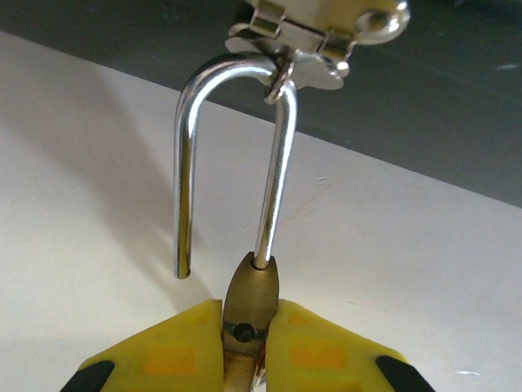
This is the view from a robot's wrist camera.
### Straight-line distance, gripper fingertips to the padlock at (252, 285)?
That's about 1.4 centimetres.

